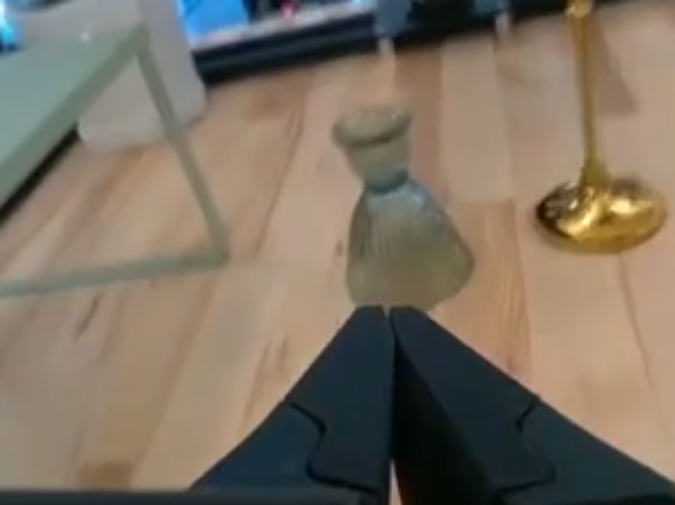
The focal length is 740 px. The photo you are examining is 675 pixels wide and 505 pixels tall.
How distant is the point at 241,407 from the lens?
14.24 inches

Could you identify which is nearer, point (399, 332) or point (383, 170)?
point (399, 332)

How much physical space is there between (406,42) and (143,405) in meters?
0.457

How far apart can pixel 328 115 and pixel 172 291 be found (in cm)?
23.5

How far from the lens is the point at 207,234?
50.9 centimetres

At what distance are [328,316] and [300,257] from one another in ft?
0.213

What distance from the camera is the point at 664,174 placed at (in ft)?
1.403

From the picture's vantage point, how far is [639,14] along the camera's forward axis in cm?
62.4

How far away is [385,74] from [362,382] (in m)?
0.618

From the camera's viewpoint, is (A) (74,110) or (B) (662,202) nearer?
(A) (74,110)

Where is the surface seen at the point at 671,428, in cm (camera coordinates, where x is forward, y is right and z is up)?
(29.1, 12.9, -6.8)

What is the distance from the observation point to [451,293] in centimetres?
39.0

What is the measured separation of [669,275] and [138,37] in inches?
11.59

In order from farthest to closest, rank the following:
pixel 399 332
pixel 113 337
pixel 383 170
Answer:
pixel 113 337 > pixel 383 170 > pixel 399 332

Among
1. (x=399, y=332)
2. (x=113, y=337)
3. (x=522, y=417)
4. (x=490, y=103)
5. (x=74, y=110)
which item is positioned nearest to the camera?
(x=522, y=417)

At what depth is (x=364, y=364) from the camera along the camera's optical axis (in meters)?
0.084

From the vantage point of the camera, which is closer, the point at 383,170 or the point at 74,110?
the point at 74,110

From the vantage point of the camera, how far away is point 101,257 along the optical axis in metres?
0.524

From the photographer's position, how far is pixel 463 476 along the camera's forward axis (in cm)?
6.9

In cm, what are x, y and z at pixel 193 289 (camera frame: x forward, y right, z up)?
(45.9, -9.0, -2.2)

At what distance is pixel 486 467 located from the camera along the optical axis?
0.207 feet

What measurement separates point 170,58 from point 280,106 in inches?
4.22

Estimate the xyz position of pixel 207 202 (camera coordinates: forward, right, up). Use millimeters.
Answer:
(453, -80, 31)
